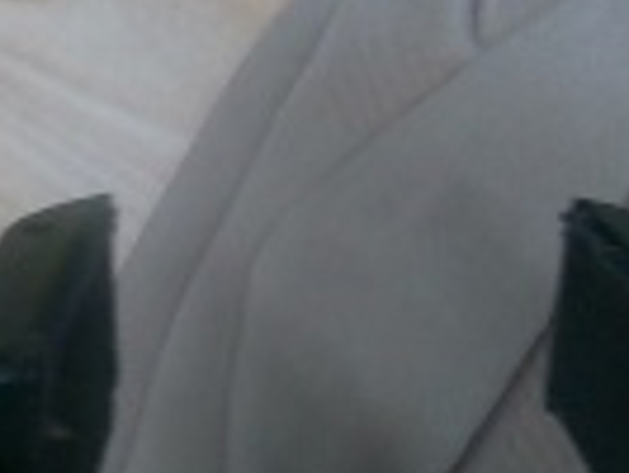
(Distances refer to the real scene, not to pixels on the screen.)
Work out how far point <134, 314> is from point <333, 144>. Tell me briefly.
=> The distance separating point <134, 314> and point <333, 144> is roughly 41 mm.
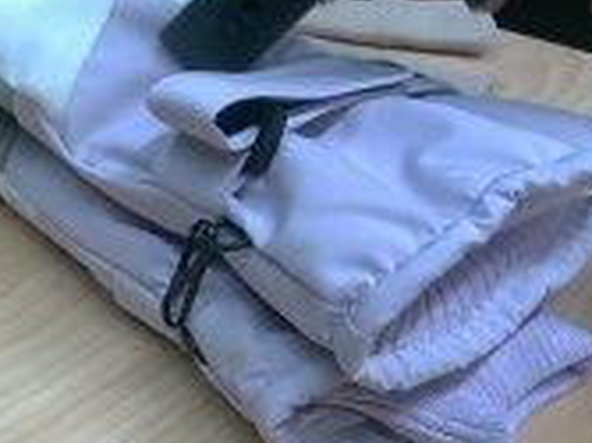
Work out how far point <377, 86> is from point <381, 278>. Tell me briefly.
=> The distance separating point <377, 86> and point <381, 278> is roughly 64 mm.
